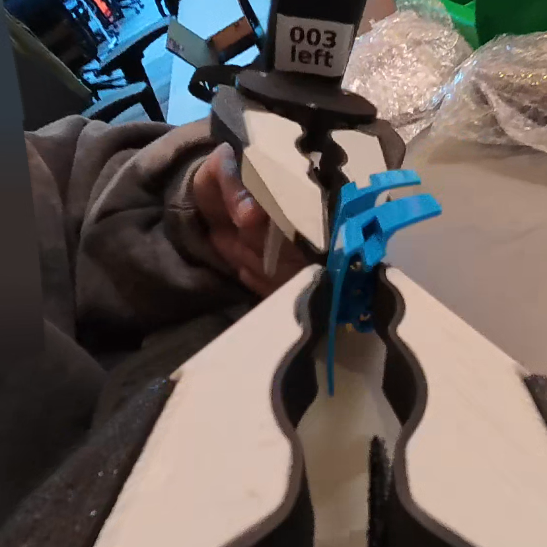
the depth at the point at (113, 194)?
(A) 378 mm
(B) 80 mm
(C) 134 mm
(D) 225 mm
A
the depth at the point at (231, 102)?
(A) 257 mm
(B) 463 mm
A
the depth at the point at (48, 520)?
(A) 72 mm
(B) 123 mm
A
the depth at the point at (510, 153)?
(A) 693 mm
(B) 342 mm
B
